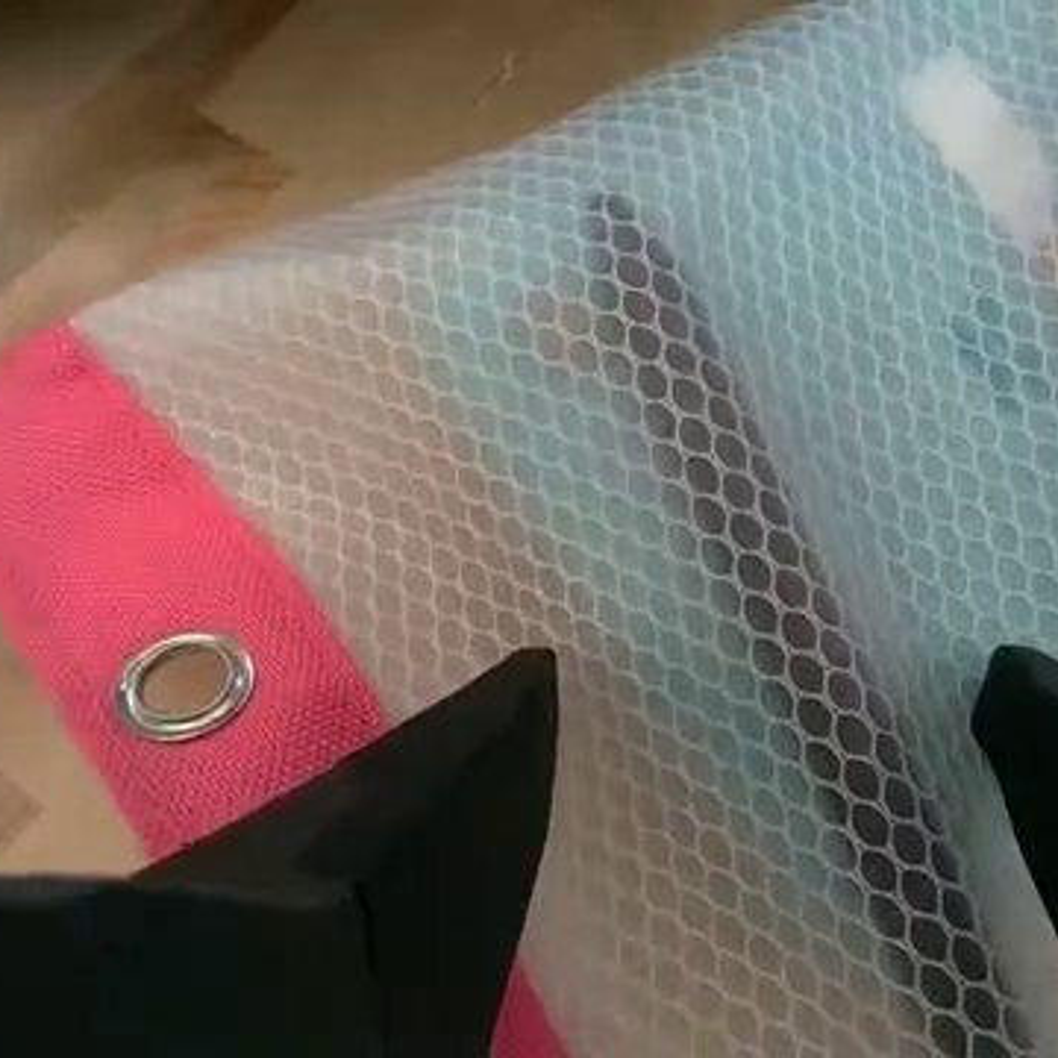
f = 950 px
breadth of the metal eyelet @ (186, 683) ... 1.7 centimeters.
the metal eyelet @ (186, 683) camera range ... 11.9 centimeters.
